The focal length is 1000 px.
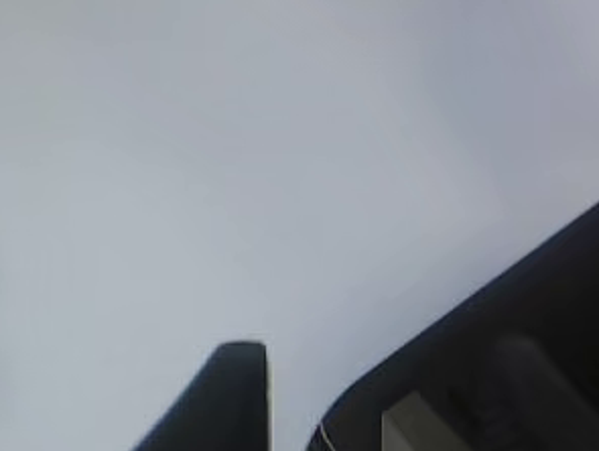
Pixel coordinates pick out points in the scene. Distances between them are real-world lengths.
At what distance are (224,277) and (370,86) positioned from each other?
7.4 cm

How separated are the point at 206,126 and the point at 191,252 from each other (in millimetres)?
39

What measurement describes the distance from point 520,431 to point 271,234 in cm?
21.6

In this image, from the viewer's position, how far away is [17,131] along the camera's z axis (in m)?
0.303

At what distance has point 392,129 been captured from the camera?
30.9cm

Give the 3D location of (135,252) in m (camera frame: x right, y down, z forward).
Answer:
(-0.050, 0.008, 0.307)

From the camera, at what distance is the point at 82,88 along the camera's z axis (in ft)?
0.996

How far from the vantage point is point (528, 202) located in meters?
0.313

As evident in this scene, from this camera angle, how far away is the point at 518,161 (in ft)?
1.023

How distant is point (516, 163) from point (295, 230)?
73mm

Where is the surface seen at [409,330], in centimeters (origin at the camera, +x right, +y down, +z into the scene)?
(3.4, 3.2, 31.3)

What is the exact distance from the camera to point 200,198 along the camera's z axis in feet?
1.008

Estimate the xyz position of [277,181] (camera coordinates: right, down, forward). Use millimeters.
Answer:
(-7, -13, 308)

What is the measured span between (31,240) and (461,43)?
0.144 meters

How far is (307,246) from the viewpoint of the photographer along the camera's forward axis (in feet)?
1.016

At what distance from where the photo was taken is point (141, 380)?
0.309 m

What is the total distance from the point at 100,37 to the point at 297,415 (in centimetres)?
13.0

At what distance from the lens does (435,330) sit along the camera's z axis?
0.315 metres
